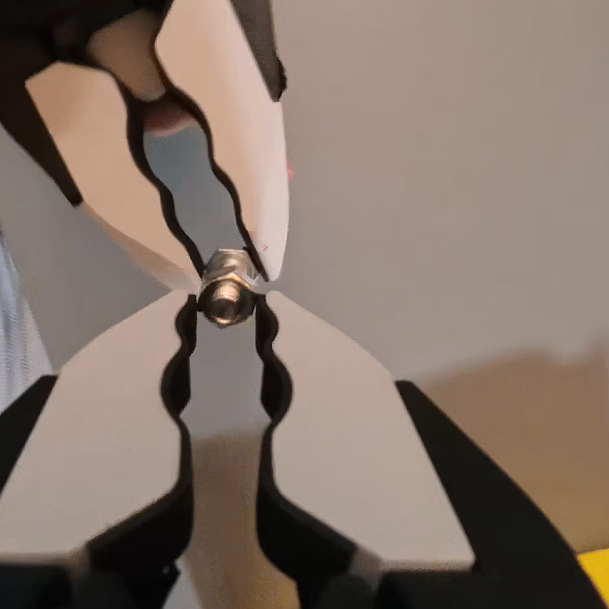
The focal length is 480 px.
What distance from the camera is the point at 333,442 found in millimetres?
83

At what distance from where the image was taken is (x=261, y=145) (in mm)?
153

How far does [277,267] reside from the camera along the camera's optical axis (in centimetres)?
16.5

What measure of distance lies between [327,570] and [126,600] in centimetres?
2.9

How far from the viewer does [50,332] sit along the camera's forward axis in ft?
0.900

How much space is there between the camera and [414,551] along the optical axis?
67 millimetres

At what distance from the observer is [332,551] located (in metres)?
0.067

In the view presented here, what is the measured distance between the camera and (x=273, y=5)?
0.264 meters

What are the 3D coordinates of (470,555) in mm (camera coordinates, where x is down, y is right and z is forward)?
(34, 21, 68)

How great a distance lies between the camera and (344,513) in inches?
2.79

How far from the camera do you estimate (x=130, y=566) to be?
6.4cm

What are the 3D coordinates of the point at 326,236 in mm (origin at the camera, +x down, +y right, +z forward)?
(-39, 9, 288)

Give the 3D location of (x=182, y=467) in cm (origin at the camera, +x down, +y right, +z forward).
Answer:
(2.6, -2.0, 7.3)
